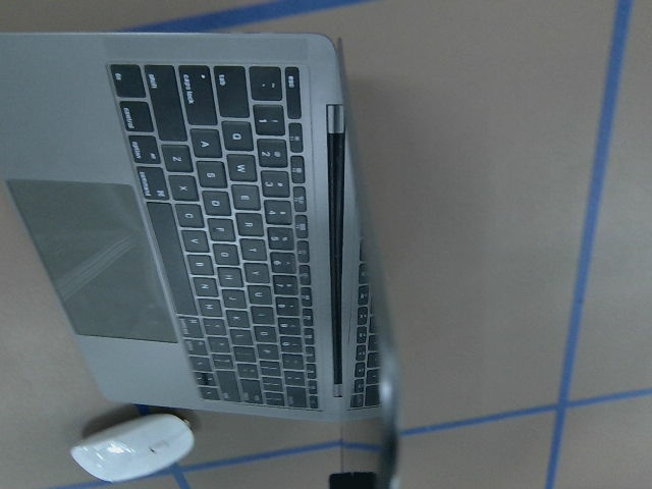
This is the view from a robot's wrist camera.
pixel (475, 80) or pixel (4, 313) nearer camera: pixel (475, 80)
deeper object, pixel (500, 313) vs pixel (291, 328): pixel (500, 313)
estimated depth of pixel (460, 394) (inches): 17.9
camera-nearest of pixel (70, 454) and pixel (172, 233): pixel (172, 233)
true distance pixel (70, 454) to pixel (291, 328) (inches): 11.6
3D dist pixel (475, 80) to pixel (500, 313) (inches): 7.9
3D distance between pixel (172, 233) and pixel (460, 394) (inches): 12.4
